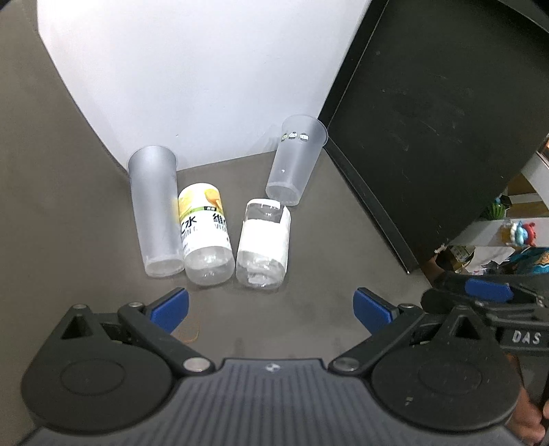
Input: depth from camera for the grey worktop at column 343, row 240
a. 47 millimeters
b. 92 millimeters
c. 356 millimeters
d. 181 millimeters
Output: c
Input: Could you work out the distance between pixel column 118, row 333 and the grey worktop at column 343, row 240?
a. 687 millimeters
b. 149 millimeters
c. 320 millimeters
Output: c
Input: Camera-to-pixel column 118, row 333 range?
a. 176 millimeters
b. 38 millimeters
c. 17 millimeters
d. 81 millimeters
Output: d
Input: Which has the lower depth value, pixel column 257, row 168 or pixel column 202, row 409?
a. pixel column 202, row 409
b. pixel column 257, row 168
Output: a
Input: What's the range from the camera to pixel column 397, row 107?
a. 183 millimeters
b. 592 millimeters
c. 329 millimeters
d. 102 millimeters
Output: c
